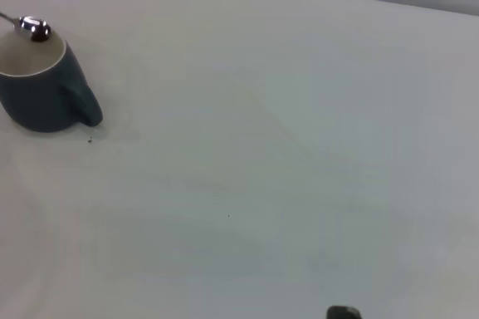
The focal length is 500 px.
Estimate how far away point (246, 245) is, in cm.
52.1
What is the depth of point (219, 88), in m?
0.63
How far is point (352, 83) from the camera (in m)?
0.65
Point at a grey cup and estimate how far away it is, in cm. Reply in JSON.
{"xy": [36, 95], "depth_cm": 52.7}
